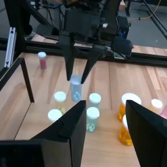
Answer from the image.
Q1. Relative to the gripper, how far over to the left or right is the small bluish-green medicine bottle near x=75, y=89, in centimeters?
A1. My estimate is 5.1 cm to the left.

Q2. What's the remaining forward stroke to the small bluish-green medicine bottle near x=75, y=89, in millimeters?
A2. 198 mm more.

